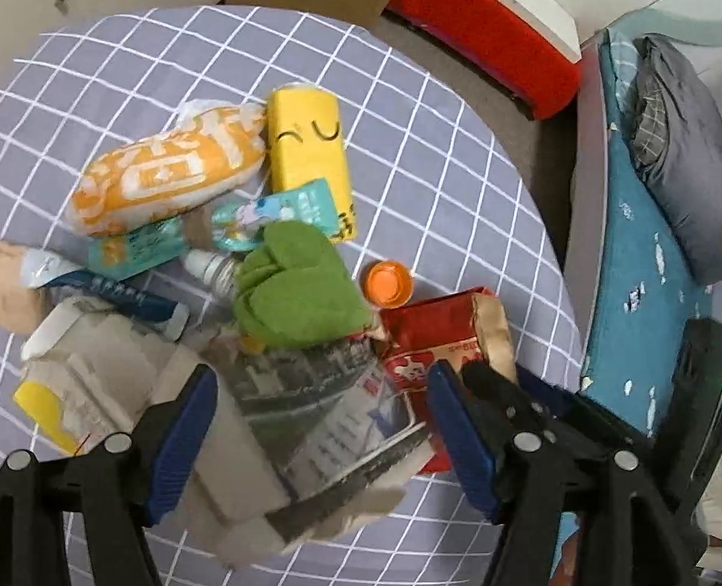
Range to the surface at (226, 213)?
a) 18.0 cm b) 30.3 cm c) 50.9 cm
a
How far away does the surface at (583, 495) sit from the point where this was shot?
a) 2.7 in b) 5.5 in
a
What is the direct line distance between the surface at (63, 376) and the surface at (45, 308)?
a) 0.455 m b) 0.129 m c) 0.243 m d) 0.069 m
d
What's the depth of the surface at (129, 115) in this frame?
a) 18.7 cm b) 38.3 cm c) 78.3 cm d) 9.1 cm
a
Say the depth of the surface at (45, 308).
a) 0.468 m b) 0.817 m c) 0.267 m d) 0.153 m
d
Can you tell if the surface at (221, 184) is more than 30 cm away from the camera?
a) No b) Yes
a
